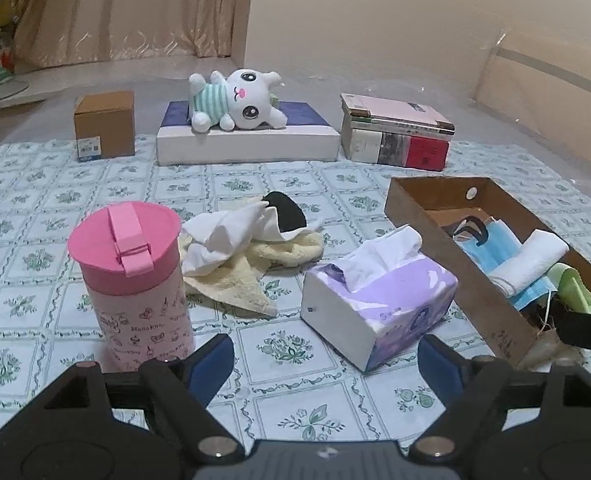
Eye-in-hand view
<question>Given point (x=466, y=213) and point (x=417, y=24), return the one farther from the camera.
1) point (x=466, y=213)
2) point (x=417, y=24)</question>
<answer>2</answer>
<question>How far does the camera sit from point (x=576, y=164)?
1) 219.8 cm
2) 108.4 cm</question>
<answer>2</answer>
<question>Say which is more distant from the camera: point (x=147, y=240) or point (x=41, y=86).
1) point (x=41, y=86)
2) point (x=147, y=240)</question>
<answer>1</answer>
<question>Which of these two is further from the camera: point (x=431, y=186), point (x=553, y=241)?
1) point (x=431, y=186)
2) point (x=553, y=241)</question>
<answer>1</answer>
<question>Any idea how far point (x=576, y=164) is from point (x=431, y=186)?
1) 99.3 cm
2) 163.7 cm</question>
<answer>1</answer>
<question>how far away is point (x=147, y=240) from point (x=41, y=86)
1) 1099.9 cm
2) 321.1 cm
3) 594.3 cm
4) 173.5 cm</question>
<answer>4</answer>
